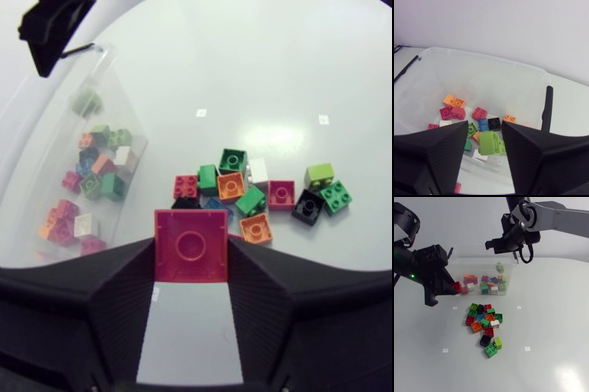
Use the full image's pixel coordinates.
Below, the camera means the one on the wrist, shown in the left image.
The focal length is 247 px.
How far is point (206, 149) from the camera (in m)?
0.360
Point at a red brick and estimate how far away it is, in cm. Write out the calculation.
Location: (191, 231)
Opposite edges: (190, 209), (190, 282)
Size in pixels = 282 - 209 = 73 px
Physical size ≈ 3.3 cm
Distance = focal length · physical size / size in pixels = 247 · 3.3 / 73 = 11.2 cm
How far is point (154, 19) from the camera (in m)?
0.619
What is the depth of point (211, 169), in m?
0.307
